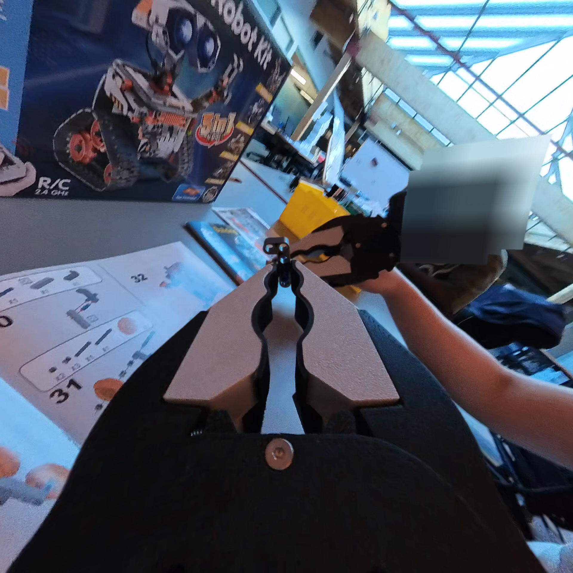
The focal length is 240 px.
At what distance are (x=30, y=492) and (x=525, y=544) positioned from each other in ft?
0.485

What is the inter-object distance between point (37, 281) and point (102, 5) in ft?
0.570

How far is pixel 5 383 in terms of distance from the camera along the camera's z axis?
11.4cm

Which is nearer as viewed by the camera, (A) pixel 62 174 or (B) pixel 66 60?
(B) pixel 66 60

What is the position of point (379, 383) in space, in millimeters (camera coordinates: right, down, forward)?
(26, 27, 68)

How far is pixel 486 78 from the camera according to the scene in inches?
191.38

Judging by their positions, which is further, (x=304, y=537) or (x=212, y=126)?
(x=212, y=126)

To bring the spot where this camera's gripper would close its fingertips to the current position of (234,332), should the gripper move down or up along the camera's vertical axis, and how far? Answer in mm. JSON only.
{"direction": "down", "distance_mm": 31}

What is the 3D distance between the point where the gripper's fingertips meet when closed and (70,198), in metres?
0.218

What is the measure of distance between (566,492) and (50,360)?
1867mm

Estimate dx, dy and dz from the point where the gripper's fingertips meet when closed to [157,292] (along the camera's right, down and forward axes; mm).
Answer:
(-111, 20, 55)

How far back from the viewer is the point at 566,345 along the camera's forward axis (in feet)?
15.343

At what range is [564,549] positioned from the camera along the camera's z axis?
25.4 centimetres

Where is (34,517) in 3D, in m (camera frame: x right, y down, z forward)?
(-0.090, 0.082, 0.086)

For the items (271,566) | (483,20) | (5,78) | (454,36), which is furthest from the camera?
(454,36)

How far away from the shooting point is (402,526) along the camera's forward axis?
0.041 meters

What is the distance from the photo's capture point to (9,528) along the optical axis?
0.081m

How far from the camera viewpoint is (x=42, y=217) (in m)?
0.191

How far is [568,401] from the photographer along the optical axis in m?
0.310

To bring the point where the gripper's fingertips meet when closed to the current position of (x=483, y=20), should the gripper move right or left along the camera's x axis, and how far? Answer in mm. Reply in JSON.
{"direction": "right", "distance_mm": 3567}

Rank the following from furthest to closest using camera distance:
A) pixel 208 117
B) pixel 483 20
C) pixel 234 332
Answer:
1. pixel 483 20
2. pixel 208 117
3. pixel 234 332

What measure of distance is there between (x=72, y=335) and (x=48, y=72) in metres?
0.164

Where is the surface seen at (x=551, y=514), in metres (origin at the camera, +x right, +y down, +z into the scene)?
(1.267, 1.091, 1.150)

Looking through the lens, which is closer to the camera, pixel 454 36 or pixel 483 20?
pixel 483 20

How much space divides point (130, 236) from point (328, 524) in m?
0.267

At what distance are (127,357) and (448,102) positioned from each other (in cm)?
708.3

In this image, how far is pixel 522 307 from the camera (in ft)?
3.427
